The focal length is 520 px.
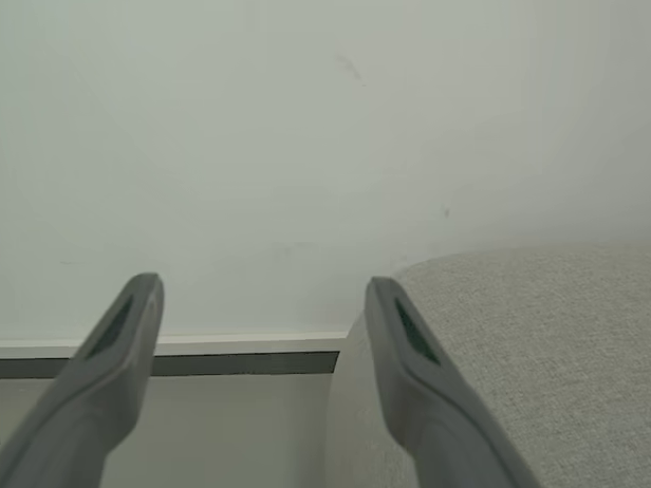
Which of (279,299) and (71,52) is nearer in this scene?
(71,52)

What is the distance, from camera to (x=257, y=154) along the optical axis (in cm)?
59.2

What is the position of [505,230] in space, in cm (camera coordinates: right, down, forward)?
(22.2, -1.6, 67.2)

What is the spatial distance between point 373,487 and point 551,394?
0.115 m

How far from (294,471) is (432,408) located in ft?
1.944

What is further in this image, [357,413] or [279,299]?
[279,299]

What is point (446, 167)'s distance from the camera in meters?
0.622

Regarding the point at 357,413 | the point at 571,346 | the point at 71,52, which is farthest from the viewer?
the point at 71,52

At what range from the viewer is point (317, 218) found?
0.639m

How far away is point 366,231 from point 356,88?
177mm

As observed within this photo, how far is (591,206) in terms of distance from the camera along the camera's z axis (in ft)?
2.187

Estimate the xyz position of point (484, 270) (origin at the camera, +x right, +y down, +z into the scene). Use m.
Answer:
(0.112, 0.020, 0.382)

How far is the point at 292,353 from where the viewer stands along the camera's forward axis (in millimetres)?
728

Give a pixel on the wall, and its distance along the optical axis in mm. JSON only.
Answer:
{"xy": [230, 48], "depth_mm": 534}

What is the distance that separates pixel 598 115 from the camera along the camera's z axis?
24.00 inches

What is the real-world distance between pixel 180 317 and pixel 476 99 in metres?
0.458

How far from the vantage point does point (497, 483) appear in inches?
2.70

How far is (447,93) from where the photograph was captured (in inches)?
22.84
